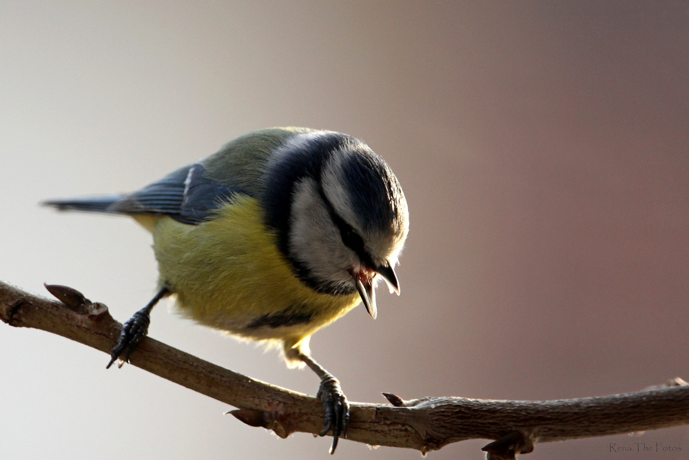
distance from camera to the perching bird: 19.7cm.
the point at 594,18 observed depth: 26.9cm.
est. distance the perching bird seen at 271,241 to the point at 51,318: 5.1cm.
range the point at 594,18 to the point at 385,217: 12.8cm.
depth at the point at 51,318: 17.4cm.
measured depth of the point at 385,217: 18.2cm.
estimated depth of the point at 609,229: 28.1cm.
